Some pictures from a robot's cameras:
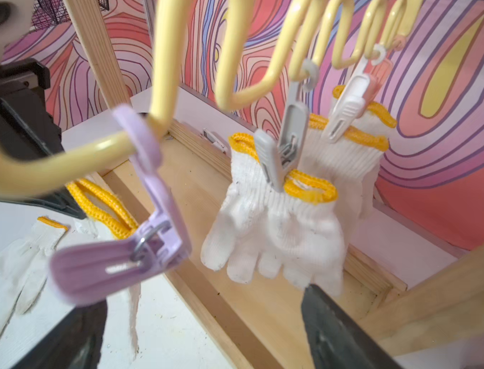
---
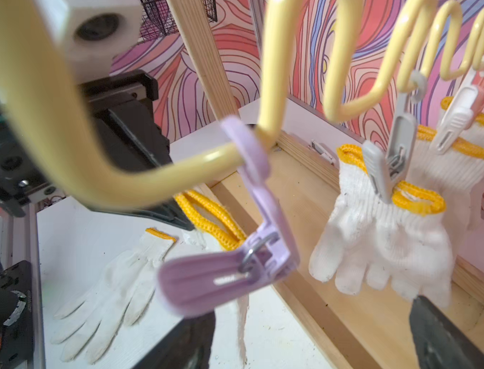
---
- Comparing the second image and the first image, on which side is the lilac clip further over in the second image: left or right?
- Right.
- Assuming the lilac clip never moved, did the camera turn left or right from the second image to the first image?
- Right.
